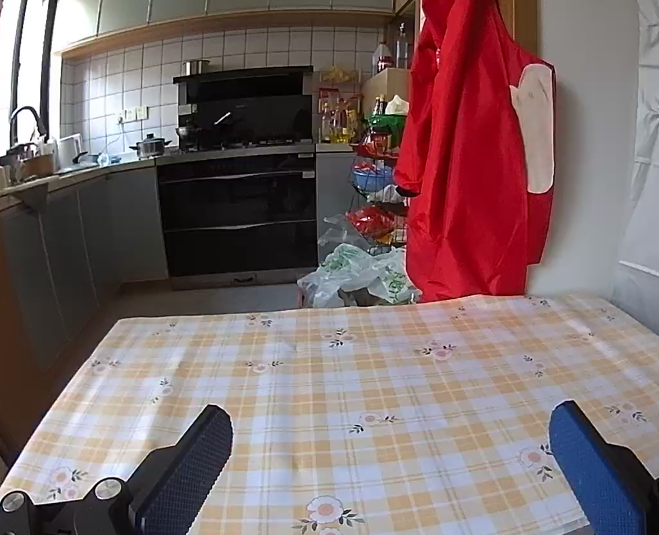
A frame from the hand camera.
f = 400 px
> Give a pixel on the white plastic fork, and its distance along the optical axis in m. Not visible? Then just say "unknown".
unknown
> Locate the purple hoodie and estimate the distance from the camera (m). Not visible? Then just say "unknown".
unknown
